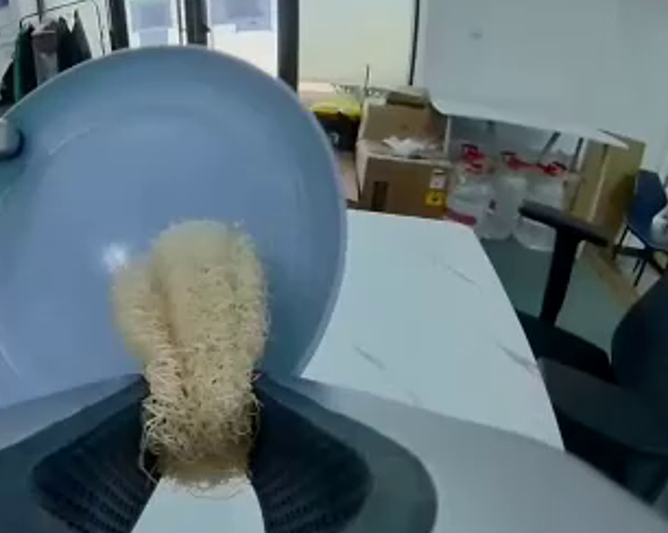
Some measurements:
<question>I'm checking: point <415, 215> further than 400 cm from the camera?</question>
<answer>nope</answer>
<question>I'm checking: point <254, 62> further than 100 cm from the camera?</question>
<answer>yep</answer>
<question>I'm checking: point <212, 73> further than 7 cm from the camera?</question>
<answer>yep</answer>
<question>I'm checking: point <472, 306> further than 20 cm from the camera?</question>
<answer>yep</answer>
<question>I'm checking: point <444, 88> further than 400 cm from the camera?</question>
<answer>nope</answer>
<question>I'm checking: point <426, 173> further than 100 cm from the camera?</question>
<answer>yep</answer>
